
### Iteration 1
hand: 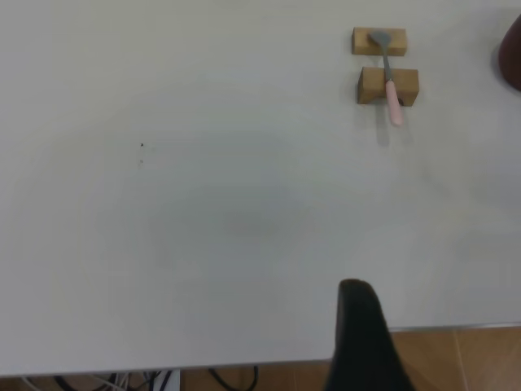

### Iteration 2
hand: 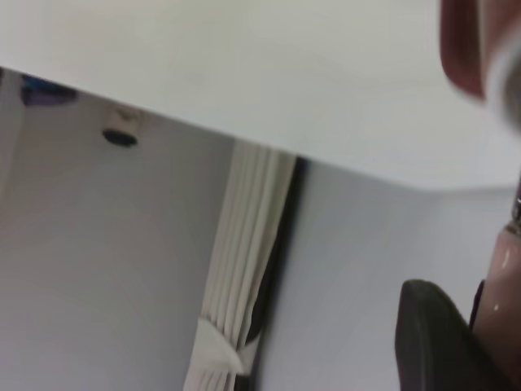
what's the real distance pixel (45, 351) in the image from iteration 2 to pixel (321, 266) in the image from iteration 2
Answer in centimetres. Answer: 76
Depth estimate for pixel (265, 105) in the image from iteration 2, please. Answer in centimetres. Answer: 43
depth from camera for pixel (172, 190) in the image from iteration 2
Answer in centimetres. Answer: 127
